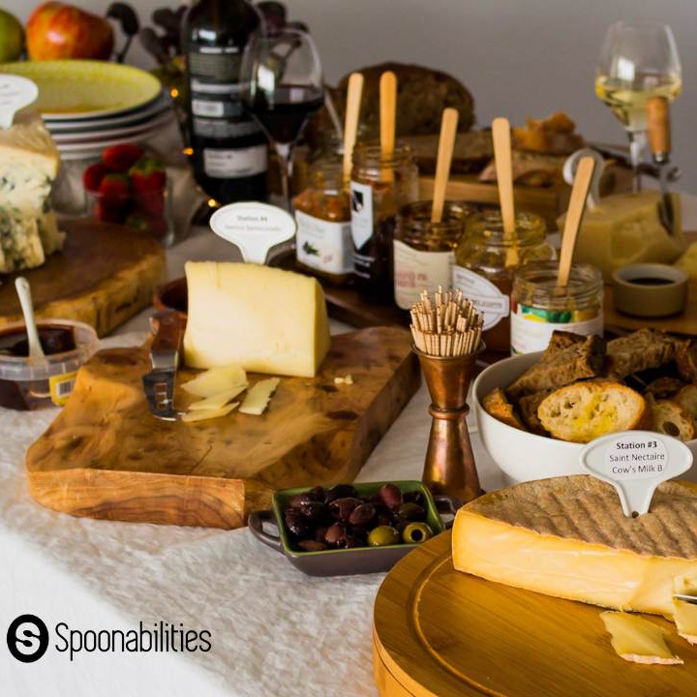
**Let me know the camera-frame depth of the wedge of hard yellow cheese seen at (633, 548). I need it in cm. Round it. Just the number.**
111

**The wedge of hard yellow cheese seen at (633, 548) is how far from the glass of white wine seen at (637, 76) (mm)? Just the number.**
802

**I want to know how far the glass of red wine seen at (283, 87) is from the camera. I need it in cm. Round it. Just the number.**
178

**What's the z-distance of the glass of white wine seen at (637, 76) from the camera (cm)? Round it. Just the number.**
181

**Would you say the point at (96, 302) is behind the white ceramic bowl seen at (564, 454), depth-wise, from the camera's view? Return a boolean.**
True

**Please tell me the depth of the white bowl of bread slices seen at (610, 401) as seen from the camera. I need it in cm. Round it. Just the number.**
126

